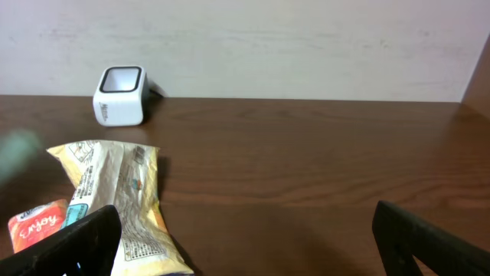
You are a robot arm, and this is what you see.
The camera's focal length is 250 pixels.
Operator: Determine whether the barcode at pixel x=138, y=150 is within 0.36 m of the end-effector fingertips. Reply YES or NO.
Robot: YES
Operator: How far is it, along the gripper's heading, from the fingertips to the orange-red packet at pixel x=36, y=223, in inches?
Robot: 4.2 in
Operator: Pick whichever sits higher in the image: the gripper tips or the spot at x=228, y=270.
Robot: the gripper tips
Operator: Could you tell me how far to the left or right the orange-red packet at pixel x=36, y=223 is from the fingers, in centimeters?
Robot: 19.9 cm to the left
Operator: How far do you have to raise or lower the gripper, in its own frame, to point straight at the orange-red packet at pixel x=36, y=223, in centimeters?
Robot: 10.2 cm down
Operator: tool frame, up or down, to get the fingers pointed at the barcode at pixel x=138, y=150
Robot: down
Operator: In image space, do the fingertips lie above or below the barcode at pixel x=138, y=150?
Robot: below
